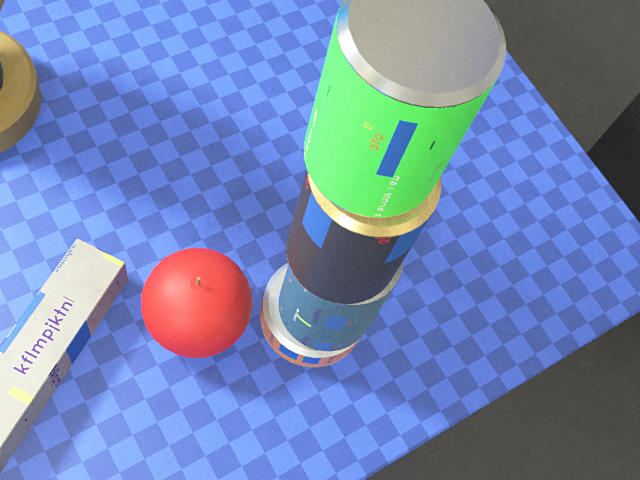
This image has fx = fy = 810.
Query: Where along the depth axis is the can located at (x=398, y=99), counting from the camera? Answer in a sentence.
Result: The can located at (x=398, y=99) appears at a camera distance of 0.328 meters.
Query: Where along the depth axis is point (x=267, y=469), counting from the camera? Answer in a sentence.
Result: Point (x=267, y=469) appears at a camera distance of 0.612 meters.
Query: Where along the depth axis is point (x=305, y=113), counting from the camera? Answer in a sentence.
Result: Point (x=305, y=113) appears at a camera distance of 0.753 meters.
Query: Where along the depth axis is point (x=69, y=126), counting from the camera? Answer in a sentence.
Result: Point (x=69, y=126) appears at a camera distance of 0.709 meters.
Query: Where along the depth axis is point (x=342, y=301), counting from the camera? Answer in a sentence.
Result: Point (x=342, y=301) appears at a camera distance of 0.512 meters.
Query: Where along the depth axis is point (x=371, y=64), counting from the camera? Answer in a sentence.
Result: Point (x=371, y=64) appears at a camera distance of 0.329 meters.
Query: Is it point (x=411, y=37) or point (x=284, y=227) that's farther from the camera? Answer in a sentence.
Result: Comparing how far point (x=411, y=37) and point (x=284, y=227) are from the camera, the farther is point (x=284, y=227).
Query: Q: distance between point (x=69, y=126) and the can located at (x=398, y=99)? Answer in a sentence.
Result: The vector from point (x=69, y=126) to the can located at (x=398, y=99) has a length of 0.458 meters.
